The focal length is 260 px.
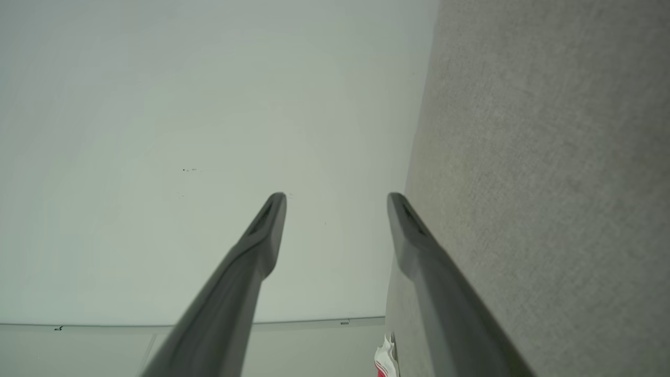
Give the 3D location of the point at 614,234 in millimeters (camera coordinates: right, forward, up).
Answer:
(125, 108, -23)

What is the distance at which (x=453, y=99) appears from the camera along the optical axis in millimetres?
239

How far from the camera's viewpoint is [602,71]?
0.357 ft

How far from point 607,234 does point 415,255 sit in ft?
0.347

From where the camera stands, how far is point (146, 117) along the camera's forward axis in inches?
21.98

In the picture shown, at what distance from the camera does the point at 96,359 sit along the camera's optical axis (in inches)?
29.58

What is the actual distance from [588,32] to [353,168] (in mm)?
531

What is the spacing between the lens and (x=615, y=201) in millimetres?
107

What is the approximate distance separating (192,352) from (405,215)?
2.81 inches

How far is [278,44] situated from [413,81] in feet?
0.933

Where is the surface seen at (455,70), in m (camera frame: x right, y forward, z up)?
(0.112, 0.234, 0.105)

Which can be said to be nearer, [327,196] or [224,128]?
[224,128]

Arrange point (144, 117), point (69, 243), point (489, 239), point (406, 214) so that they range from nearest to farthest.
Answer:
1. point (406, 214)
2. point (489, 239)
3. point (144, 117)
4. point (69, 243)

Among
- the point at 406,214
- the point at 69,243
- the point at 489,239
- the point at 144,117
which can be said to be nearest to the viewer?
the point at 406,214

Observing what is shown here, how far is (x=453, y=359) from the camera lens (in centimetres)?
5.4

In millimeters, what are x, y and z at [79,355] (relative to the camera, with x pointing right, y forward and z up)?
(-820, 760, -551)

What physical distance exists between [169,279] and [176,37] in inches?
28.16

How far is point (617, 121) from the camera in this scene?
0.104m

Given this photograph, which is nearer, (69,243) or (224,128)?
(224,128)

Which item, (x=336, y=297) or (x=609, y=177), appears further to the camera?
(x=336, y=297)

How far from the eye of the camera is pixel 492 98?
0.182m

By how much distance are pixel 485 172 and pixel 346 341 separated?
894 millimetres

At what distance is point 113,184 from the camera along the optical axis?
0.636 metres
